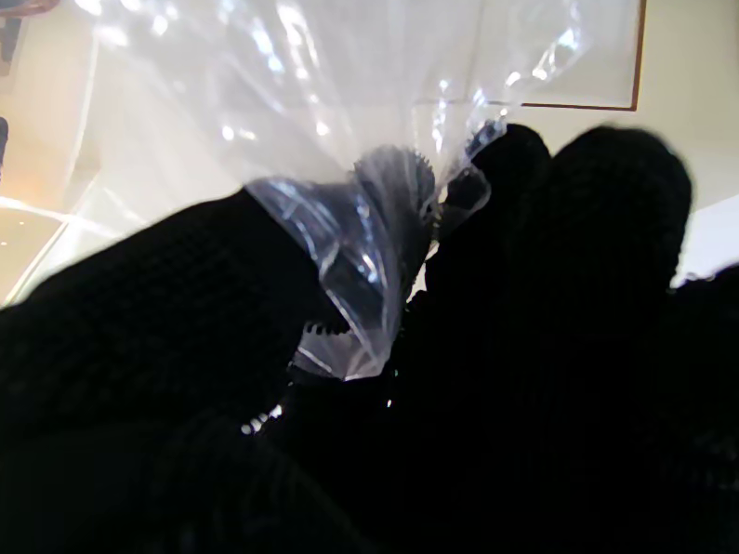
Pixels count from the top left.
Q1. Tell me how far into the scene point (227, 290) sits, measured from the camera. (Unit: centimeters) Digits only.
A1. 7.1

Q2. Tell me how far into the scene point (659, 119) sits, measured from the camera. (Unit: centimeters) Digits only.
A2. 33.7

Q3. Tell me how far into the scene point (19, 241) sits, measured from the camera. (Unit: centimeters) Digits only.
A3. 53.9

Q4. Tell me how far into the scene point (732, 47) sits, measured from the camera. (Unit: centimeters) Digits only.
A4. 33.5

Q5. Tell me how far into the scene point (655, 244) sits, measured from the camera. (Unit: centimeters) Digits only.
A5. 6.6

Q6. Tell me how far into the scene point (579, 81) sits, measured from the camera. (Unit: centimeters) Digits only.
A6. 35.7

